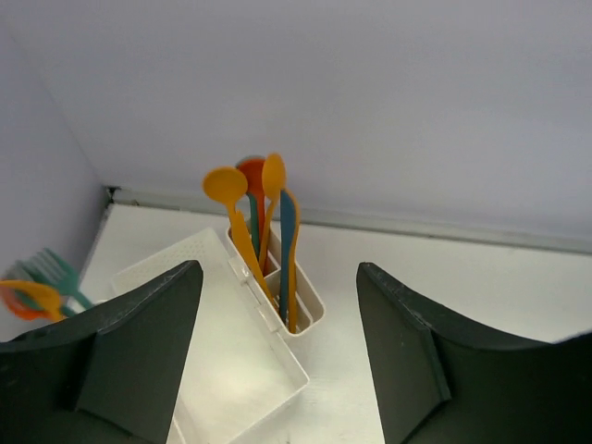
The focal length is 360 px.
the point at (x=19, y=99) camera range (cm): 37.4
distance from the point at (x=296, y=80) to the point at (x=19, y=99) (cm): 29.0
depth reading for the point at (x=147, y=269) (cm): 39.0
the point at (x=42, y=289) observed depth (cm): 27.2
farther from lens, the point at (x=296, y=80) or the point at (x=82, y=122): point at (x=82, y=122)
